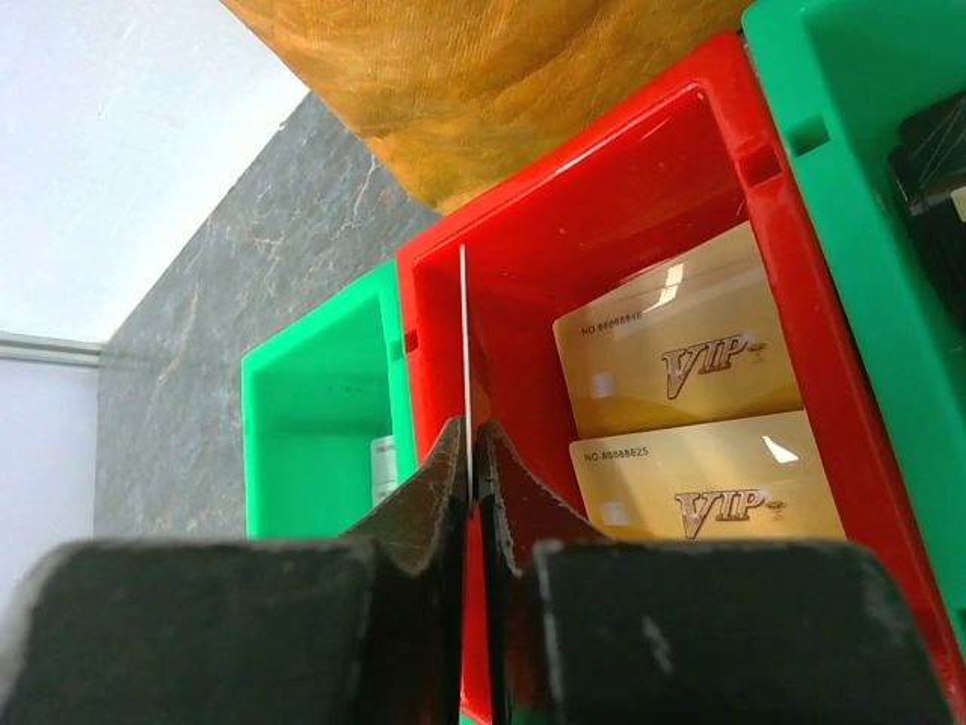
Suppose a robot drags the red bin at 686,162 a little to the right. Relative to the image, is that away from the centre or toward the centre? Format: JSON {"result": "away from the centre"}
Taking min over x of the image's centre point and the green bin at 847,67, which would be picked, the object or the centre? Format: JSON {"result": "the centre"}
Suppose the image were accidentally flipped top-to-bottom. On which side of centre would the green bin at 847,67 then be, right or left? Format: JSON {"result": "right"}
